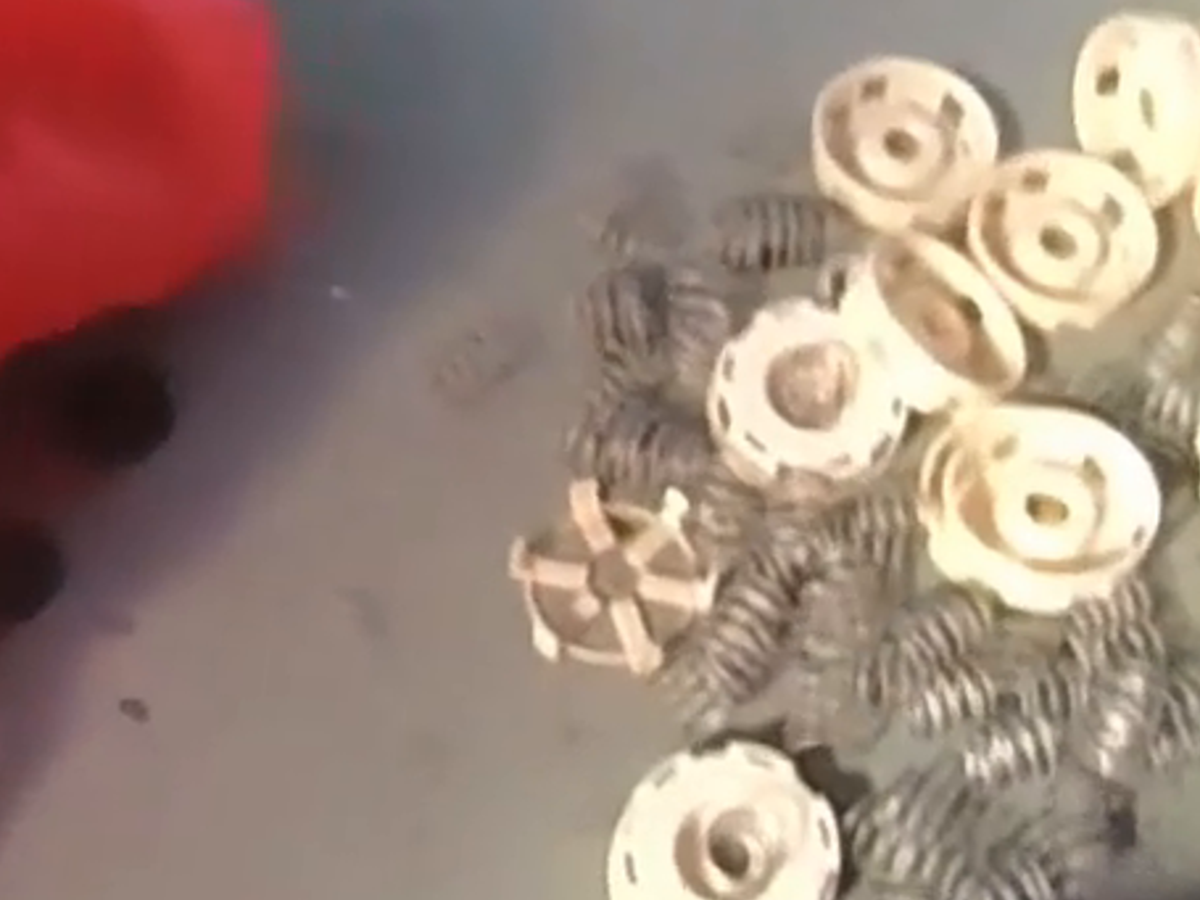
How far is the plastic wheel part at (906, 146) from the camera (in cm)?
64.3
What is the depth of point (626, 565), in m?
0.54
